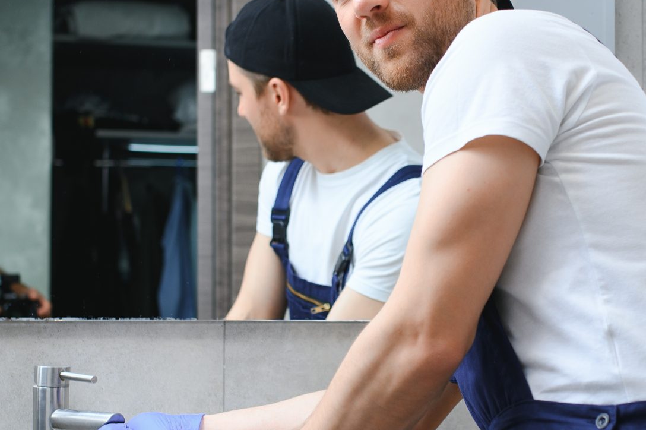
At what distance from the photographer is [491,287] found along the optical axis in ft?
3.44

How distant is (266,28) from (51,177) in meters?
0.37

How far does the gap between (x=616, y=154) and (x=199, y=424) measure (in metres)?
0.69

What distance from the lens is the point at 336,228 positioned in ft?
5.39

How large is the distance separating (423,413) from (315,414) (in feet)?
0.36

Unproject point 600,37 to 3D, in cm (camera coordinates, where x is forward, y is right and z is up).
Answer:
(174, 43, 28)

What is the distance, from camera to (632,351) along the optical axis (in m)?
1.02

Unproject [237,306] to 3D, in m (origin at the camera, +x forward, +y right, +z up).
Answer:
(1.63, -0.12, -0.13)

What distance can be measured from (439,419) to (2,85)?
0.76 metres

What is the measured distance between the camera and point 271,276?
163 cm

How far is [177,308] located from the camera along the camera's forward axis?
1.62 meters

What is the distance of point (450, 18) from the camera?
1345 millimetres

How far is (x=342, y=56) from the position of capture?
1.66 m

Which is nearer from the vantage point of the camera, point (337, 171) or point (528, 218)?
point (528, 218)

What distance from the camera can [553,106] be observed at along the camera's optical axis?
1.06 metres

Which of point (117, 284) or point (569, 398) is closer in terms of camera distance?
point (569, 398)

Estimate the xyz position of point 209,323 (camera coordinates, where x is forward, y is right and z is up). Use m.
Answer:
(1.63, -0.16, -0.16)

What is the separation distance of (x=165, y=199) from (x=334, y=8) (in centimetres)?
36

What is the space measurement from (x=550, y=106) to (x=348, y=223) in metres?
0.63

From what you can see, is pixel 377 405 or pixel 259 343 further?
pixel 259 343

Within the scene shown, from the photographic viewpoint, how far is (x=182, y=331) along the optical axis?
1621 mm
